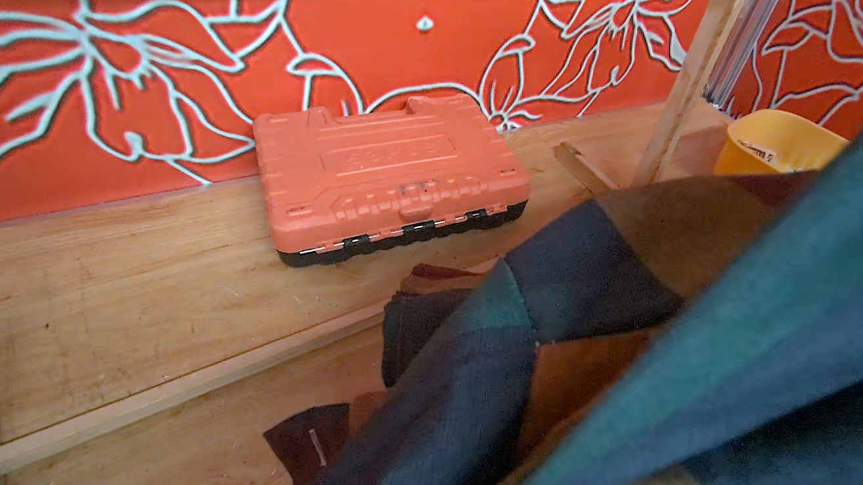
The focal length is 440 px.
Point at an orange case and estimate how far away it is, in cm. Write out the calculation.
Location: (398, 176)
Edge pixels: (265, 193), (512, 152)
Size in pixels = sqrt((512 - 265)^2 + (193 - 152)^2) = 250 px
Real size: about 26.0 cm
Distance = focal length * real size / size in pixels = 440 * 26.0 / 250 = 45.8 cm
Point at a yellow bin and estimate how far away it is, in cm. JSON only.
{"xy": [777, 141], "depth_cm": 63.9}
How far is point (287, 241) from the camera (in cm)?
39.6
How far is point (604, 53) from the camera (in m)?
0.668
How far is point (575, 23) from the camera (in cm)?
61.0
